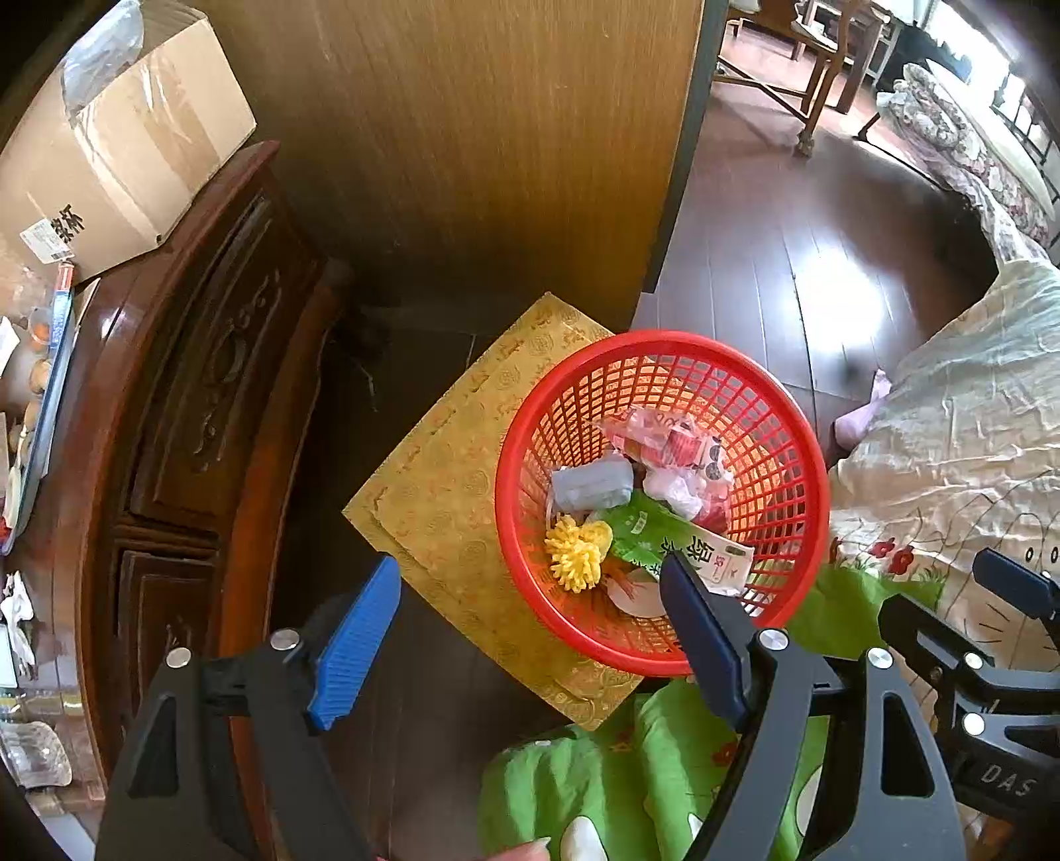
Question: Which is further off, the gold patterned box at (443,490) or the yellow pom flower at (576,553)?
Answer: the gold patterned box

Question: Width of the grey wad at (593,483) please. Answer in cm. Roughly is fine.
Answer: 4 centimetres

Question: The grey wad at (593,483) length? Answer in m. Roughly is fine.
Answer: 0.07 metres

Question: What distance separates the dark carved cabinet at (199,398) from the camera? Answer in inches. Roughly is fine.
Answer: 11 inches

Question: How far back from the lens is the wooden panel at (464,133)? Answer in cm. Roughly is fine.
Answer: 32 centimetres

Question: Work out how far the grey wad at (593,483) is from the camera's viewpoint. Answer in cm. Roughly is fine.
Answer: 31 centimetres

